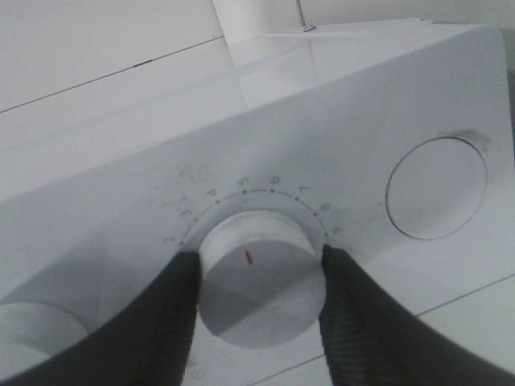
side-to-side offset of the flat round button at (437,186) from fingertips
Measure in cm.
Right by 6.0 cm
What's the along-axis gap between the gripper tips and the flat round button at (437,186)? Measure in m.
0.021 m
